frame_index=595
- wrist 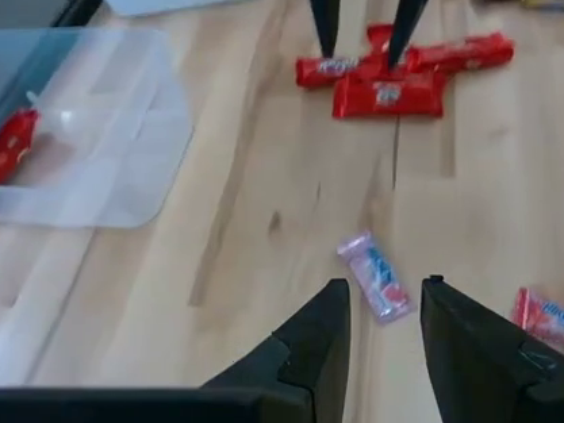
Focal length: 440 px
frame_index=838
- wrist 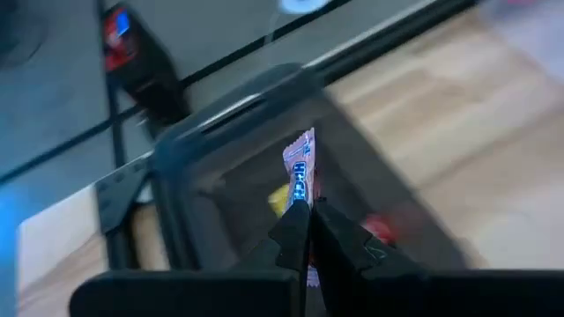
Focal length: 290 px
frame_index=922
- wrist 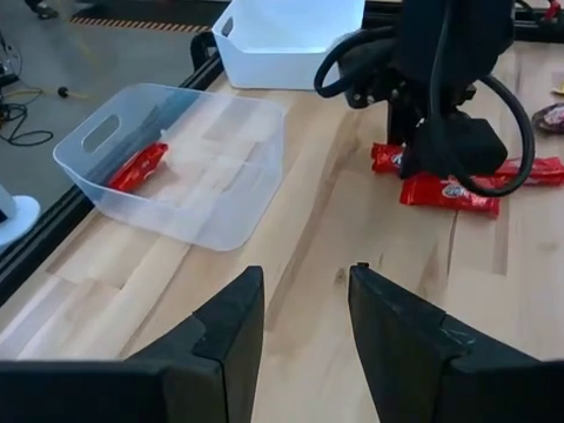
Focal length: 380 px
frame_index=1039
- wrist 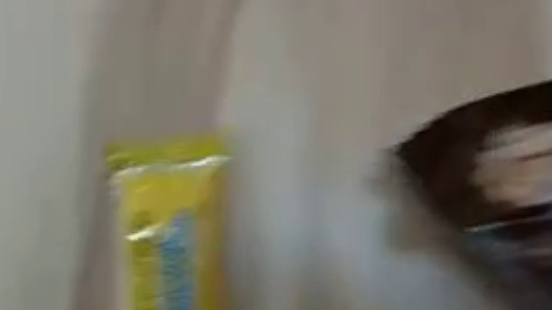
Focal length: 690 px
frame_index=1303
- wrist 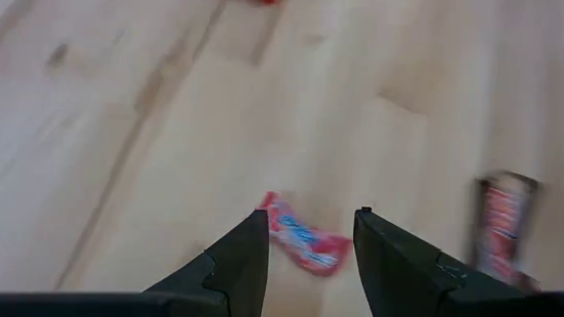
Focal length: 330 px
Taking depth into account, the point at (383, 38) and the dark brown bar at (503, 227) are 0.17 meters apart.
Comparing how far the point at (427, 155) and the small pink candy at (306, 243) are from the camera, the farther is the point at (427, 155).
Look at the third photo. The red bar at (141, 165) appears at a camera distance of 0.42 meters.
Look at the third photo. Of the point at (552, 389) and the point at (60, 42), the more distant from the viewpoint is the point at (60, 42).
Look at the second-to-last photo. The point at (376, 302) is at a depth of 0.13 meters.
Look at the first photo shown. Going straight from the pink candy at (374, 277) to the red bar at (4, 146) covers 0.33 meters.
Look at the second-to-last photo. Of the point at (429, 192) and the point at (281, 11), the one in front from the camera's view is the point at (429, 192).
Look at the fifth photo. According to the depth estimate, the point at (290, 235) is 0.19 meters from the camera.
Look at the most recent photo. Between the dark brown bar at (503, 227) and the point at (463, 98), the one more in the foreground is the dark brown bar at (503, 227).
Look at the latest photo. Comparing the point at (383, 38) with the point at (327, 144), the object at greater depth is the point at (383, 38).
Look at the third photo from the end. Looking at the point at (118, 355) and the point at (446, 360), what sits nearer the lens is the point at (446, 360).
